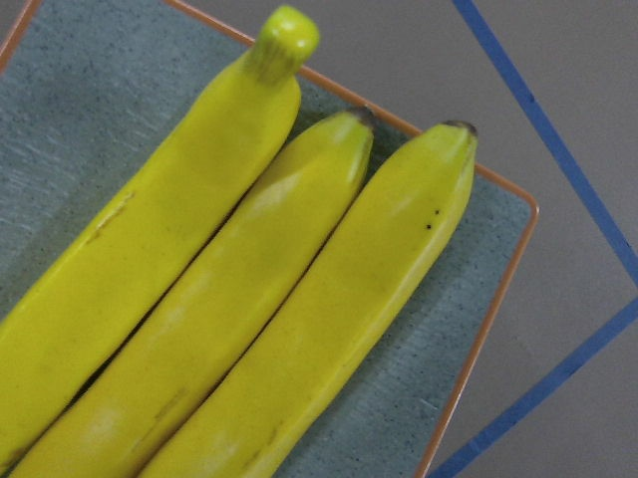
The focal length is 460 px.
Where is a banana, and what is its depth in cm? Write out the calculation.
Location: (81, 309)
Edges: (107, 204), (182, 269)
Size in the image = √((182 − 107)² + (269 − 204)²) = 99 px
Actual size ≈ 3.4 cm
Depth = focal length × actual size / size in the image = 460 × 3.4 / 99 = 15.8 cm
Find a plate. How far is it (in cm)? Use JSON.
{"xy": [101, 79], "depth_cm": 17.5}
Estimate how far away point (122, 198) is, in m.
0.160
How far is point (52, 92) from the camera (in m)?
0.172
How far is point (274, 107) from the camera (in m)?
0.157
